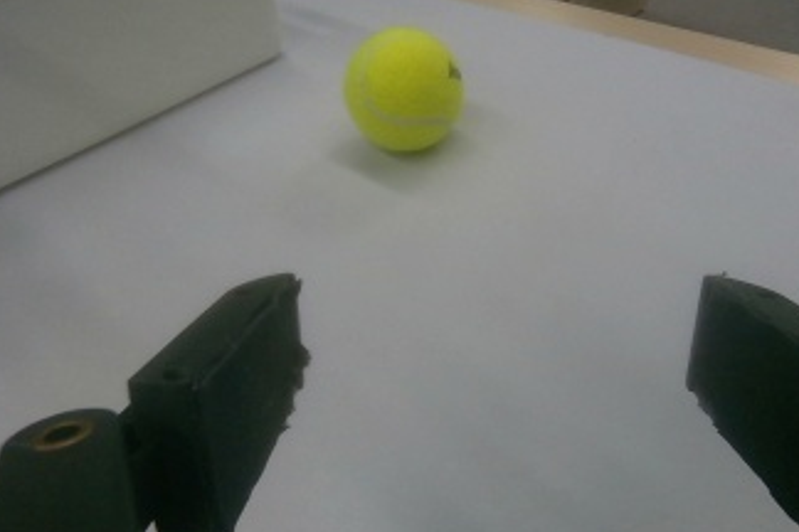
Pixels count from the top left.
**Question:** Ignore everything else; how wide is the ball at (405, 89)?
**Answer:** roughly 6.3 cm

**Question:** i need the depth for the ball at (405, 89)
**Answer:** roughly 27.4 cm

